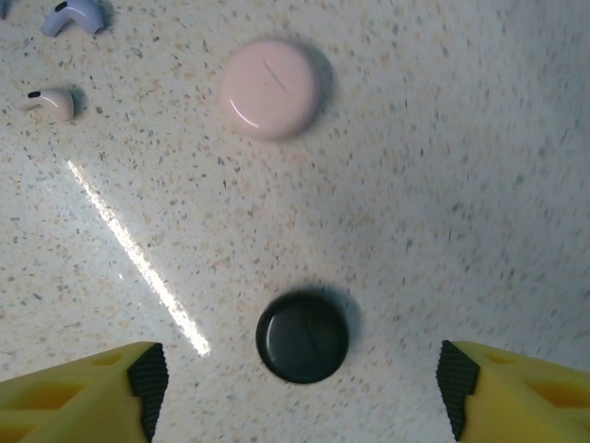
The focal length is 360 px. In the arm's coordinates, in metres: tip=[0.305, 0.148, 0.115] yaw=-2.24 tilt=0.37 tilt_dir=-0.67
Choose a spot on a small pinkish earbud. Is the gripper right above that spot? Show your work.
Small pinkish earbud: pixel (58, 101)
Going straight down, the gripper lands at: (300, 272)
Offset right in the picture ≈ -0.122 m
Offset up in the picture ≈ 0.091 m
Picture right, in the arm's axes = (cos(yaw), sin(yaw)) = (cos(-2.24), sin(-2.24)) = (-0.620, -0.784)
Picture up, in the arm's axes = (-sin(yaw), cos(yaw)) = (0.784, -0.620)
Move = offset right × picture right + offset up × picture up = -0.122 × (-0.620, -0.784) + 0.091 × (0.784, -0.620) = (0.147, 0.039) m
Target = tip + move = (0.305, 0.148) + (0.147, 0.039) = (0.452, 0.187) m
Distance to move = √(0.147² + 0.039²) = 0.152 m
Lined up (within 0.02 m)? 0.152 ≥ 0.02, so no
